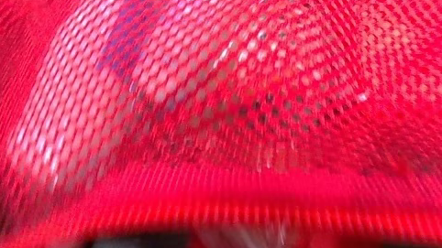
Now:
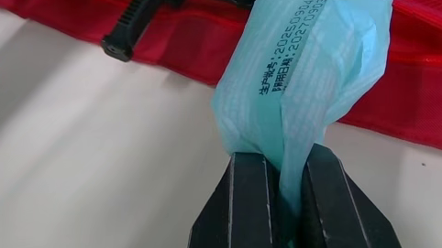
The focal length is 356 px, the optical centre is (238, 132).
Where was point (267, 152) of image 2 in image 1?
moved
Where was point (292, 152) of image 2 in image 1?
moved
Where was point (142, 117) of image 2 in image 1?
out of view
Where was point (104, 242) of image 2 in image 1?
out of view
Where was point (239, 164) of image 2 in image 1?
on the gripper
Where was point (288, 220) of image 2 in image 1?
moved
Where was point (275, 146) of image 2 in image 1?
moved
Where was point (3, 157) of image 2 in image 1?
out of view
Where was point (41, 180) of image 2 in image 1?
out of view
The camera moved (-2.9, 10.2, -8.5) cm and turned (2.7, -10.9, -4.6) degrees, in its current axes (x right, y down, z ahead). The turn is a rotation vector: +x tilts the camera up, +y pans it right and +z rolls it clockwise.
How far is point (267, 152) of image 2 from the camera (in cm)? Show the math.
Match in image 1: it moved, so can't triangulate
Depth by eye ≈ 7.7 cm
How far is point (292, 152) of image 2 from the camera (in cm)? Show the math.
Match in image 1: it moved, so can't triangulate
Depth by eye ≈ 7.4 cm
